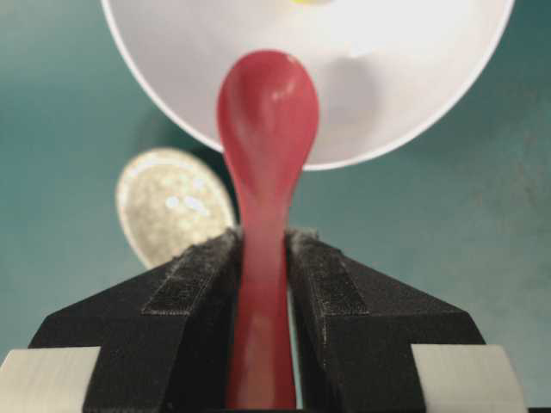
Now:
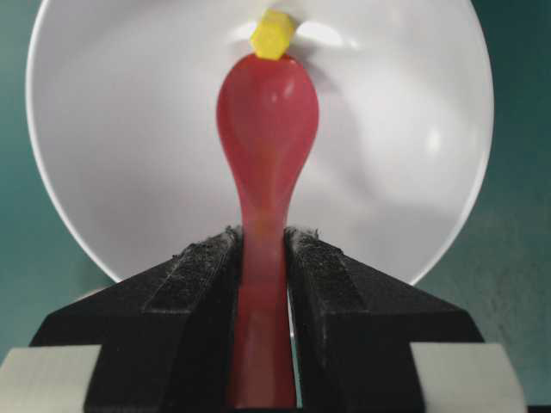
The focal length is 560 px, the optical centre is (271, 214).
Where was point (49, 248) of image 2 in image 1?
[100, 114]
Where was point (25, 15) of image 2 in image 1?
out of view
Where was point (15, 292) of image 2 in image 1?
[68, 161]
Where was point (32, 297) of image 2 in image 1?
[84, 164]
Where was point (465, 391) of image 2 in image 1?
on the gripper
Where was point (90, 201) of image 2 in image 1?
[147, 45]
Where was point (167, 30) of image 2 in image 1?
out of view
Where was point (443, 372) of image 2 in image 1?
on the gripper
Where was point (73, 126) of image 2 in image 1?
out of view
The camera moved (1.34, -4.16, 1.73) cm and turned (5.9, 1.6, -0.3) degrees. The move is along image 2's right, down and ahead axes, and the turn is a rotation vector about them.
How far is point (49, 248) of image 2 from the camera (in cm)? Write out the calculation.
In image 1: (100, 114)
Lens distortion: small
With the camera's turn undone = (100, 114) rotated by (-5.9, -1.6, 0.3) degrees = (85, 171)
Shift in y = 171 − 248 = -77 px
Pixels from centre = 171 − 214 = -43 px
Depth = (focal length × move down − pixels from centre × move ahead) / shift = (560 × (-4.16) − (-43) × 1.73) / (-77) = (-2329.6 − (-74.39)) / (-77) = -2255.21 / (-77) = 29.3 cm
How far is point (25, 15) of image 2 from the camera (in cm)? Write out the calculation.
In image 1: out of view, so can't triangulate
Estimated depth ≈ 26.8 cm
